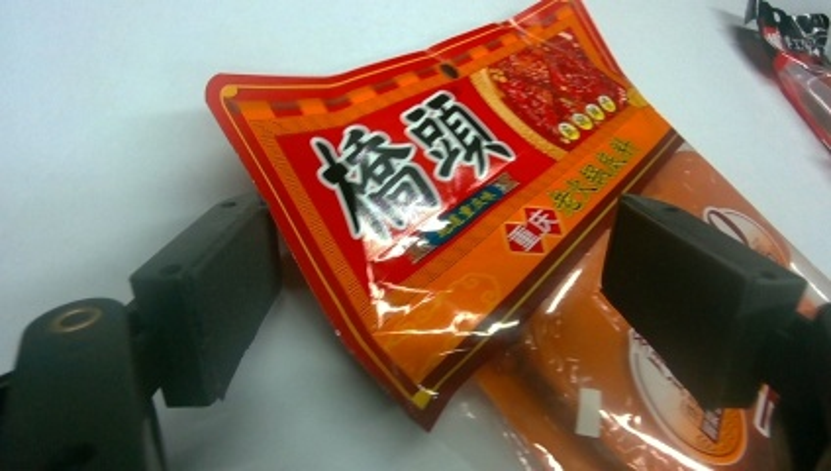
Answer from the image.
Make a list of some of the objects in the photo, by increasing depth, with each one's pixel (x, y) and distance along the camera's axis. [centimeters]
clear plastic orange packet: [577, 369]; 10.1 cm
red orange seasoning packet: [447, 207]; 11.9 cm

